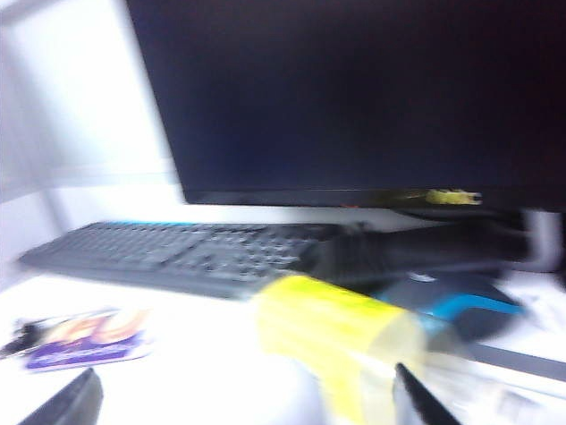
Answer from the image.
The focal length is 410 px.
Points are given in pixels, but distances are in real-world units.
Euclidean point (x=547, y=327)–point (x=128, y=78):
53.7 cm
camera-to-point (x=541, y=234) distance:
28.4 cm
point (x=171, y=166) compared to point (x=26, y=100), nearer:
point (x=171, y=166)
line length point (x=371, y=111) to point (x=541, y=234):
14.8 cm
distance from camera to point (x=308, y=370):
22.6 cm
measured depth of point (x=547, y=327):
26.0 cm
